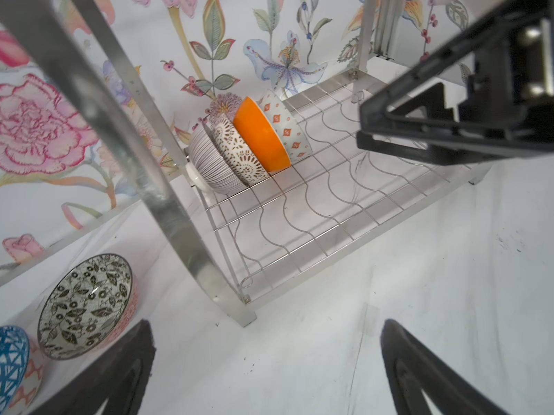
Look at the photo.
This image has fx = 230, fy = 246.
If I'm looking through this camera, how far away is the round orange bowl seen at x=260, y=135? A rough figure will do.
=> Approx. 31 centimetres.
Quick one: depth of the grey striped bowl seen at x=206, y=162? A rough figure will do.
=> Approx. 30 centimetres.
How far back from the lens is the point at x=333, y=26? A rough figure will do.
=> Approx. 55 centimetres.
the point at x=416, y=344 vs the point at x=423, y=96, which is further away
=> The point at x=423, y=96.
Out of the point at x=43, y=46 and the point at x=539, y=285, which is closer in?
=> The point at x=43, y=46.
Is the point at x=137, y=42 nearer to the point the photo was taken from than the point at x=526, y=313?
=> No.
